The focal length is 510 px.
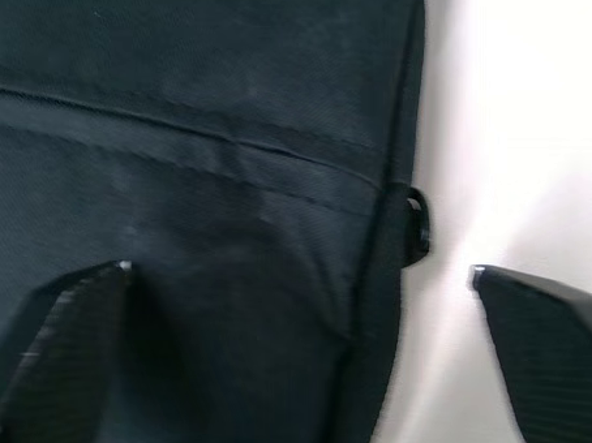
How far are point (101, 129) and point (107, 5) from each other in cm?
3.1

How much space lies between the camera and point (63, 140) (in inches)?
4.07

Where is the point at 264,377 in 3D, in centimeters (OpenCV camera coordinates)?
(-0.6, 3.1, 9.9)

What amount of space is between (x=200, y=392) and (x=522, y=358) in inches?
2.28

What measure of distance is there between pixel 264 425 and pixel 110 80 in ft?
0.26

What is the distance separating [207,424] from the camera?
0.10 m

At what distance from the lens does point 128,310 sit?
0.312 ft

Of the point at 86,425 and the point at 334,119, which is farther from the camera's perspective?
the point at 334,119

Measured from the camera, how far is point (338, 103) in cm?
10.8

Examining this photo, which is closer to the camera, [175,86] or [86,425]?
[86,425]

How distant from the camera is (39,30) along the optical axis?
0.360ft

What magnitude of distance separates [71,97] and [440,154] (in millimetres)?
87

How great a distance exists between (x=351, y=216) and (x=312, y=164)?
0.51 inches

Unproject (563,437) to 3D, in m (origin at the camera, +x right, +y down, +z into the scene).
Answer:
(0.039, 0.031, 0.075)

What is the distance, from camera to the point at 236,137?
10.4 cm

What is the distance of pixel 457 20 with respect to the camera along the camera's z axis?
5.66 inches

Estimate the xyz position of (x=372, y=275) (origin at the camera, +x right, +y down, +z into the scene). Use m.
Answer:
(0.015, 0.011, 0.102)

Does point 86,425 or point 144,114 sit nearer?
point 86,425

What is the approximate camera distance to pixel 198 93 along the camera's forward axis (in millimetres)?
107

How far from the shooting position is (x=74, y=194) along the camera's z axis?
10.2 cm
